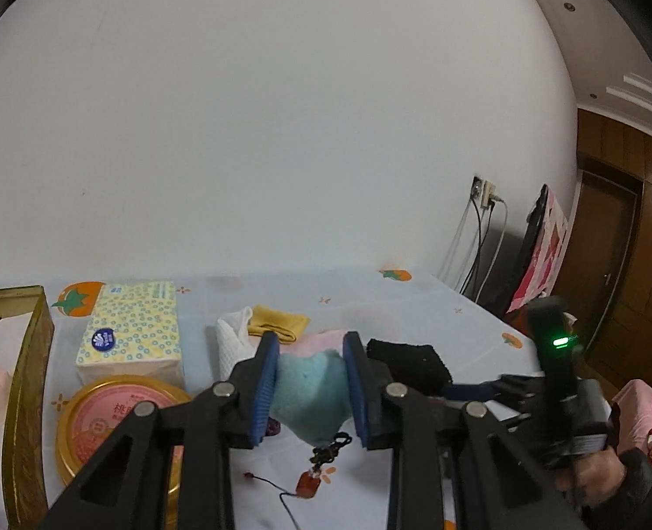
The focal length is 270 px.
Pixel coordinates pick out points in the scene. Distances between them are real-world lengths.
The estimated distance from the spot at (x=399, y=176) to the spot at (x=220, y=142) is 35.7cm.
The spot at (x=303, y=140) lies at roughly 38.6cm from the camera.
In camera coordinates, the spot at (x=136, y=380) has a depth of 13.1cm.
The spot at (x=125, y=169) appears at a camera distance of 26.6cm.
